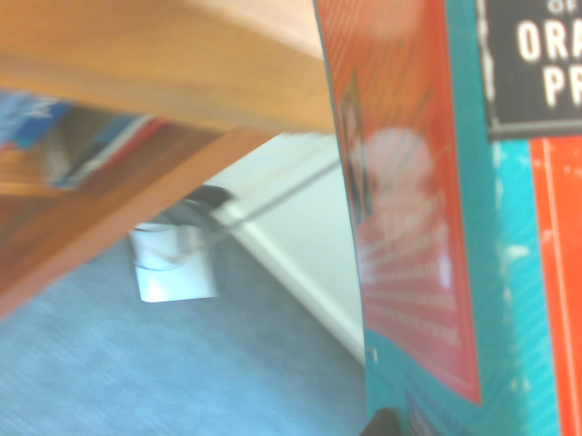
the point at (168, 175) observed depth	15.1 inches
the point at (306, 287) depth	90.6 inches
